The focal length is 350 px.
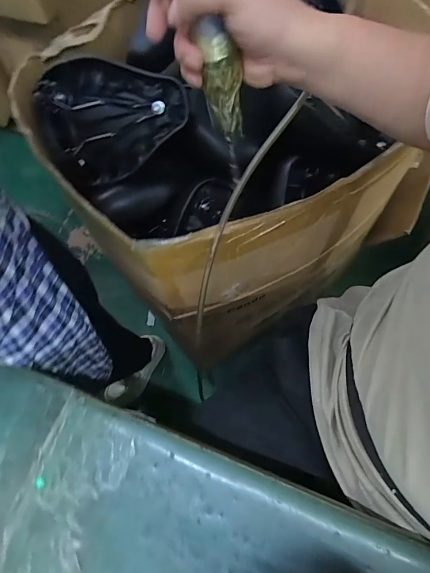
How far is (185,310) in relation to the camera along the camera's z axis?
0.602 meters

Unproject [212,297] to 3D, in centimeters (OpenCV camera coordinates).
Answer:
(-0.4, 1.8, 59.9)

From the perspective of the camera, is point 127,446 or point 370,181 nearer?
point 127,446

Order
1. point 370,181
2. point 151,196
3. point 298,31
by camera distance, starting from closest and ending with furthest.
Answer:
1. point 298,31
2. point 370,181
3. point 151,196

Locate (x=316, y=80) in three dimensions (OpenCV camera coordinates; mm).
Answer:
(89, -182, 309)

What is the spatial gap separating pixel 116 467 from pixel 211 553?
12.7cm

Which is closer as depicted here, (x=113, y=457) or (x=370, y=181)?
(x=113, y=457)

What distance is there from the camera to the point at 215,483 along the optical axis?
38.2 cm

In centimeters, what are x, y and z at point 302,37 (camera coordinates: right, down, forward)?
(6.8, -19.5, 27.4)

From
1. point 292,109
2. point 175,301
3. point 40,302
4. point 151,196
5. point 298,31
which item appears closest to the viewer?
point 298,31

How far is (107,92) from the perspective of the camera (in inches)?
22.29

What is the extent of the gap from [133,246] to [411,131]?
1.040ft

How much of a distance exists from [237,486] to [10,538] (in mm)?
237

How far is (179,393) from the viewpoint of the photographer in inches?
44.87

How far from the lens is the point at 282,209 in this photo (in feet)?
1.383

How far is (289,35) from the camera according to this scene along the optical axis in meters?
0.271

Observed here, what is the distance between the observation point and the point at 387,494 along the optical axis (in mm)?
372

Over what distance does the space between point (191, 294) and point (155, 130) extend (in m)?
0.279

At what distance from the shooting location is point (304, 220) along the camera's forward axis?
0.463 metres

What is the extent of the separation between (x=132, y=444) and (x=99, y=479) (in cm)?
4.7

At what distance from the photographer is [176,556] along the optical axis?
1.133 feet

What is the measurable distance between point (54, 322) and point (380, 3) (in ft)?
2.487

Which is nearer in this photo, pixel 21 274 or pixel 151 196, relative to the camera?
pixel 21 274
